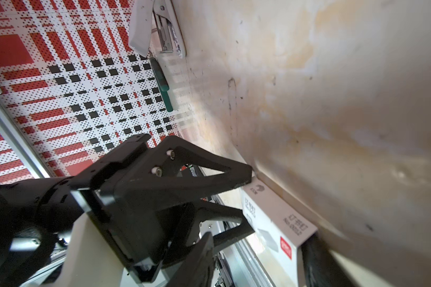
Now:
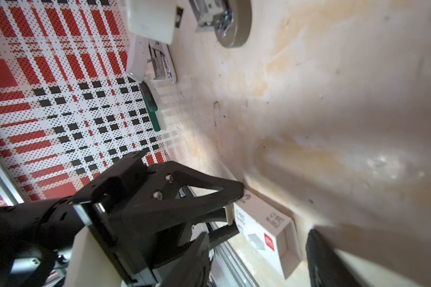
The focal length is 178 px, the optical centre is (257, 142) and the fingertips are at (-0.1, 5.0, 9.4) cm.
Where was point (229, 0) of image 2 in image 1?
out of view
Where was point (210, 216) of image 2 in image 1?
[222, 214]
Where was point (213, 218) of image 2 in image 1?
[225, 216]
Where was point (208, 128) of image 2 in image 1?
[222, 111]
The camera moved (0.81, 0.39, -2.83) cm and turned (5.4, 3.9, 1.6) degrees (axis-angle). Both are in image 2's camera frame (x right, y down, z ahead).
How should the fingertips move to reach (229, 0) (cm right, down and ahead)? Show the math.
Match in image 1: out of view, so can't triangulate
Depth ≈ 8.1 cm
Right of the camera ≈ -1.3 cm
Down from the camera ≈ -6.0 cm
Offset = (right, down, depth) − fingertips = (-1.3, -6.0, 8.1) − (-0.1, 5.0, 9.4) = (-1.2, -11.0, -1.3) cm
If I closed now, would that point be between the fingertips? no
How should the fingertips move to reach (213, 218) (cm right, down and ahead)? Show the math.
Match in image 1: (225, 216)
Lens distortion: small
Without the rotation = (225, 216) rotated by (-5.4, -3.9, -1.6) degrees = (213, 239)
Disparity in y = 239 − 218 = 21 px
Pixels from centre = 239 − 142 = 97 px
Depth = (focal length × move down − pixels from centre × move ahead) ÷ disparity = (178 × 0.39 − 97 × (-2.83)) ÷ 21 = (69.42 − (-274.51)) ÷ 21 = 343.93 ÷ 21 = 16.4 cm
Right of the camera ≈ -4.1 cm
Down from the camera ≈ 6.6 cm
Offset = (right, down, depth) − fingertips = (-4.1, 6.6, 16.4) − (-0.1, 5.0, 9.4) = (-4.0, 1.6, 7.0) cm
If I closed now, would that point be between the fingertips? no
